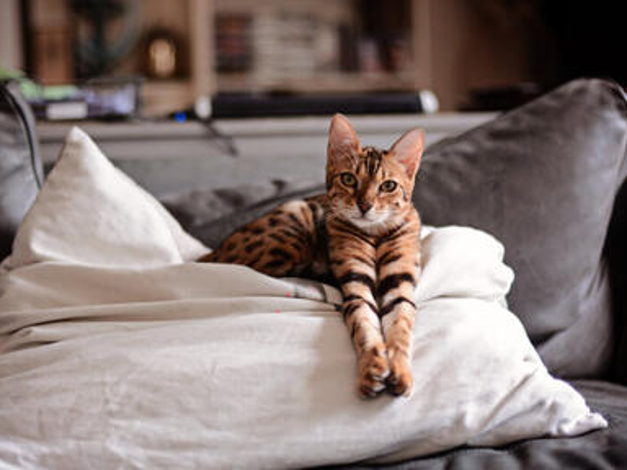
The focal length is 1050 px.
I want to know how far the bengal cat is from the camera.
1.182 m
